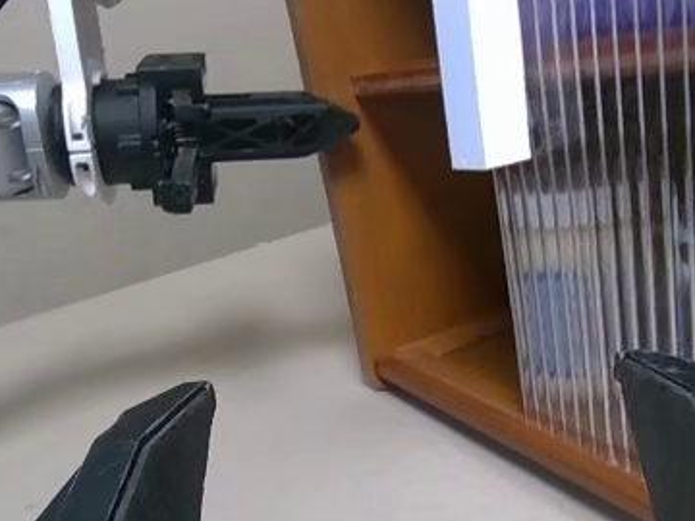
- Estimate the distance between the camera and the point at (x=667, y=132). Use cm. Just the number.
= 20.4
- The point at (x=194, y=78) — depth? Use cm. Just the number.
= 32.9
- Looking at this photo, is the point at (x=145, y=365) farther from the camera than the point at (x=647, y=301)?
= Yes
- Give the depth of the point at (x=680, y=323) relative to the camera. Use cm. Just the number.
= 21.4
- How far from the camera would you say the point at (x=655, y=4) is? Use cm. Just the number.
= 19.8
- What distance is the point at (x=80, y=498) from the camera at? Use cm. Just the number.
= 7.3
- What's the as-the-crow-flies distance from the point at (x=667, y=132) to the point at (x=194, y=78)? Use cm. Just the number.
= 20.0
